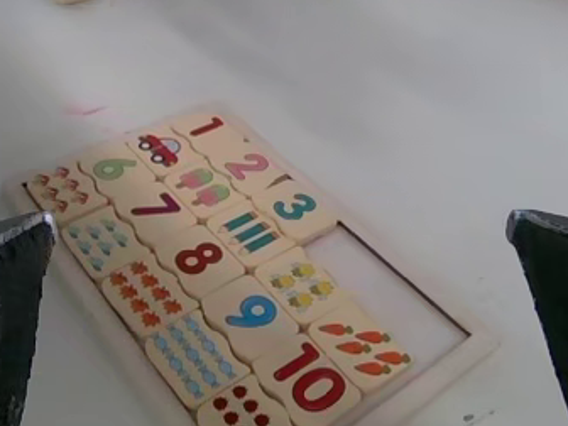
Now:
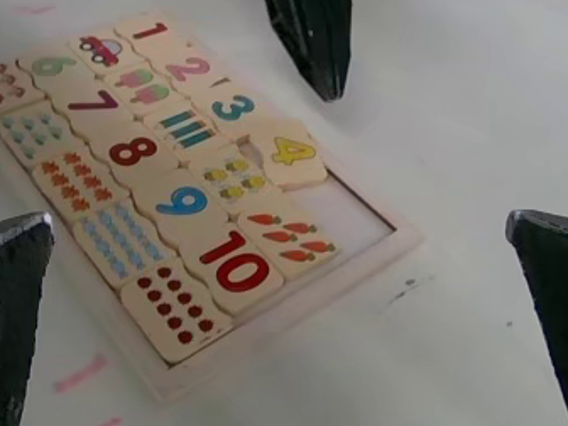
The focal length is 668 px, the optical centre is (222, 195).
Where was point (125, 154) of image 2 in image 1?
[192, 262]
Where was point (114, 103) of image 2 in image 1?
[176, 207]
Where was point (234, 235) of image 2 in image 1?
[306, 348]
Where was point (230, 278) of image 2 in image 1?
[307, 395]
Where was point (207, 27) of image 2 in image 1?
[266, 121]
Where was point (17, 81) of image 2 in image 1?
[80, 186]
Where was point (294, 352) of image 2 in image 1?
out of view
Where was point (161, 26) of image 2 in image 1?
[217, 121]
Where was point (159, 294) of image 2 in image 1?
[236, 417]
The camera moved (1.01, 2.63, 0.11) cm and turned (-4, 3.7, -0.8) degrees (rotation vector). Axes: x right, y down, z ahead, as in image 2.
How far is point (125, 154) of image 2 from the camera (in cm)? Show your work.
Same point in image 1: (192, 262)
Lens distortion: small
Corrected for the turn = (192, 262) rotated by (4, -3.7, 0.8) degrees = (148, 215)
Parallax in y = 215 - 154 = 61 px
Pixels from centre = 215 - 195 = 20 px
Depth = (focal length * move down - pixels from centre * move ahead) / parallax = (668 * 2.63 - 20 * 0.11) / 61 = (1756.84 - 2.2) / 61 = 1754.64 / 61 = 28.8 cm
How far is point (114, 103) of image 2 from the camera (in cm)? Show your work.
Same point in image 1: (176, 207)
Lens distortion: small
Corrected for the turn = (176, 207) rotated by (4, -3.7, 0.8) degrees = (132, 159)
Parallax in y = 159 - 103 = 56 px
Pixels from centre = 159 - 195 = -36 px
Depth = (focal length * move down - pixels from centre * move ahead) / parallax = (668 * 2.63 - (-36) * 0.11) / 56 = (1756.84 - (-3.96)) / 56 = 1760.8 / 56 = 31.4 cm
